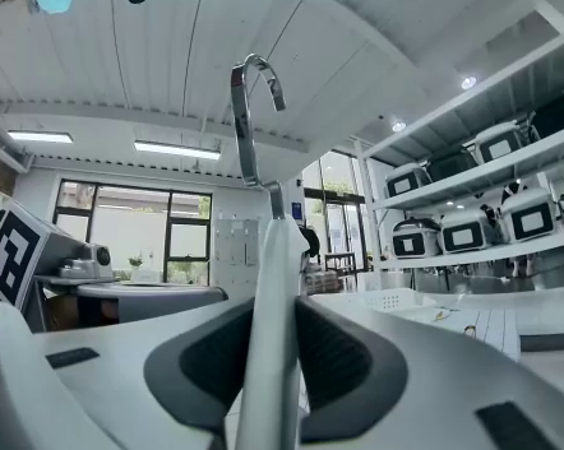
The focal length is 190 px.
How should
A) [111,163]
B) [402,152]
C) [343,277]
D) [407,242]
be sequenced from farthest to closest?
[343,277] > [111,163] > [402,152] > [407,242]

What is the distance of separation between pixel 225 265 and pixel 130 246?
187.8cm

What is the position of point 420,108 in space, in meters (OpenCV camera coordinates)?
(3.852, -3.059, 4.026)

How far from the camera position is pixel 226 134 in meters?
2.210

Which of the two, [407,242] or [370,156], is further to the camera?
[370,156]

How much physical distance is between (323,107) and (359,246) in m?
4.202

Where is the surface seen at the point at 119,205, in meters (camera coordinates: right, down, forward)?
(-3.179, -0.281, 3.091)

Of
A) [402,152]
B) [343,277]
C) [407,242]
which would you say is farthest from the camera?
[343,277]

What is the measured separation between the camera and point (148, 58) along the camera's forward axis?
43.63 inches

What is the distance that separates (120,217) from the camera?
10.126ft

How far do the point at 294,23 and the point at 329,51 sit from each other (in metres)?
0.434

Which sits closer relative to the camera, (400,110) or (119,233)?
(119,233)

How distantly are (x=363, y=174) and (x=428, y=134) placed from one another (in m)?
0.573

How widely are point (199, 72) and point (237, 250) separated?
9.350 ft

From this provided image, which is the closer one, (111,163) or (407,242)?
(407,242)

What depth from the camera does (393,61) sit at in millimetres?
1345

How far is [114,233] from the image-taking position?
3.000 m

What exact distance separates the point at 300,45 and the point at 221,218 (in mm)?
3027

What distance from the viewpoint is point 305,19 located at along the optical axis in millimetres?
985

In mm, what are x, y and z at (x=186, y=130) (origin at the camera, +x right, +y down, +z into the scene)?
(-1152, -1110, 1991)

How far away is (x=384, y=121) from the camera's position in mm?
4719

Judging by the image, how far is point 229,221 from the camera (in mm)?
3521

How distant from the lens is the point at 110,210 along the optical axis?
9.822 ft
